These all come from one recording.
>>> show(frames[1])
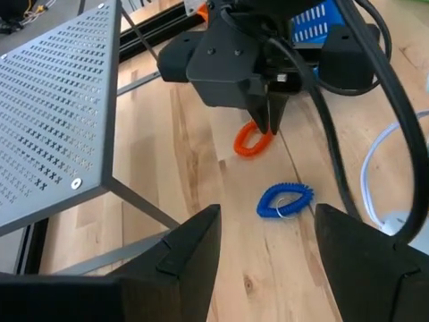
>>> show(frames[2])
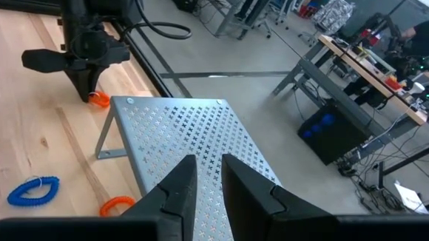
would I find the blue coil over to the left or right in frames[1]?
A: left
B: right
B

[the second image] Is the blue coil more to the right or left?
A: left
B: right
A

